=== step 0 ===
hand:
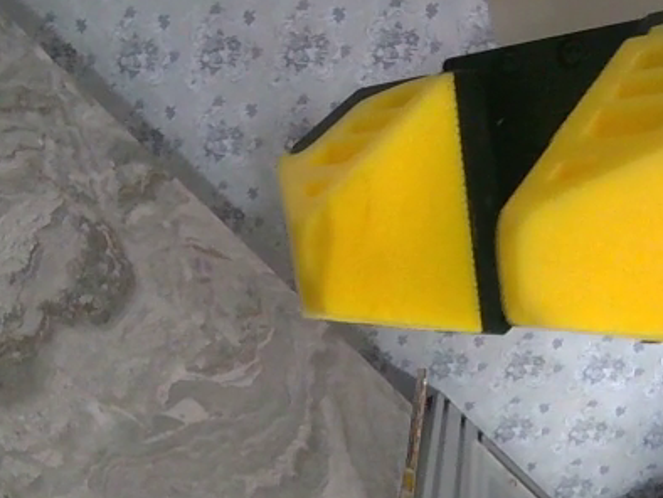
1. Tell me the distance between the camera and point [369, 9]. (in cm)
~62.9cm
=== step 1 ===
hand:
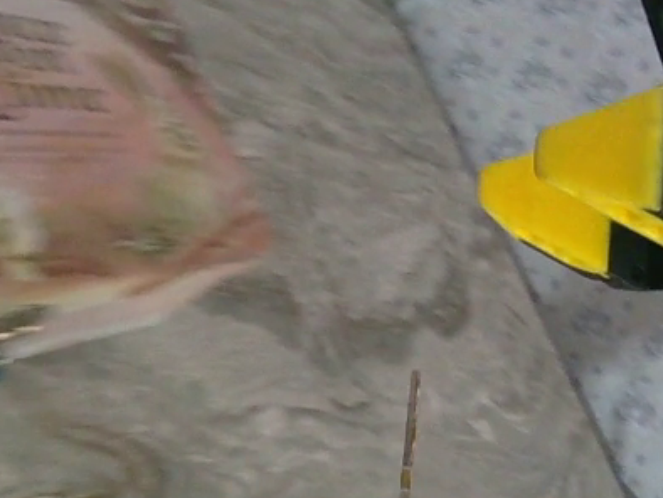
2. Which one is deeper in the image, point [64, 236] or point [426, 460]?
point [426, 460]
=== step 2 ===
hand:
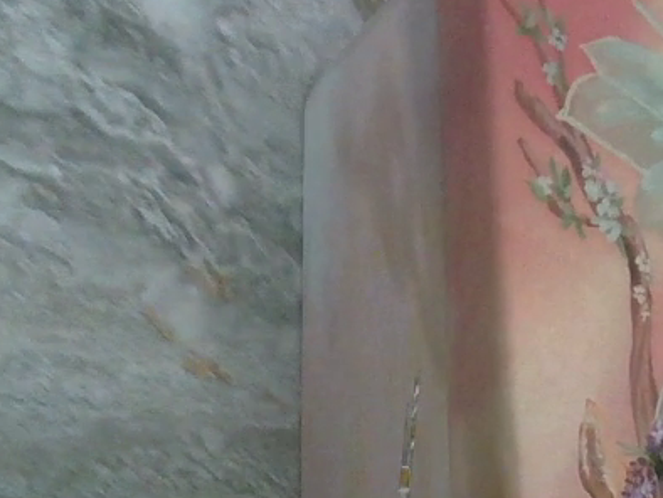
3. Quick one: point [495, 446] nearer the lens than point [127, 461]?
yes
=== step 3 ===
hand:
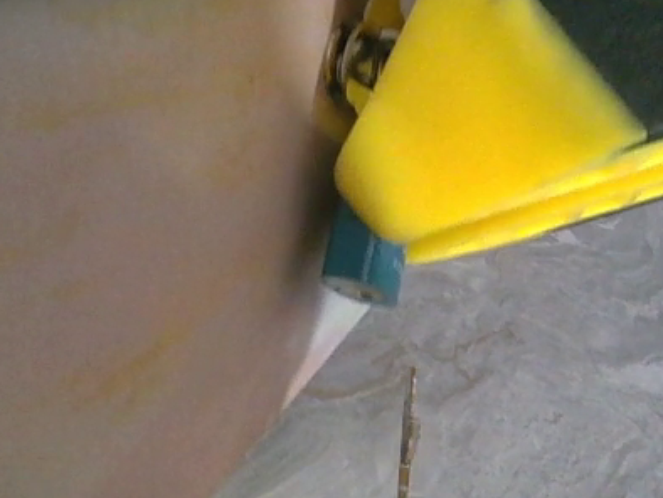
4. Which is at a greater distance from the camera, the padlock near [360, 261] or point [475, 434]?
point [475, 434]
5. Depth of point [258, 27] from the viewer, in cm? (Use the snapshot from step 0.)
~65.9cm
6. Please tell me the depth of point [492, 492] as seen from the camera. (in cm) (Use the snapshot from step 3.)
~25.1cm
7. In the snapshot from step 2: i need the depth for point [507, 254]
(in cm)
~8.8cm
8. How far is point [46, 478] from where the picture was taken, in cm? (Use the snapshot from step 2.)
~14.1cm
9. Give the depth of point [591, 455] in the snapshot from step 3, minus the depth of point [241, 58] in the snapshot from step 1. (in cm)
-21.7cm
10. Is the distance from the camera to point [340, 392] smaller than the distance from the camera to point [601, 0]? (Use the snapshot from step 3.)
no
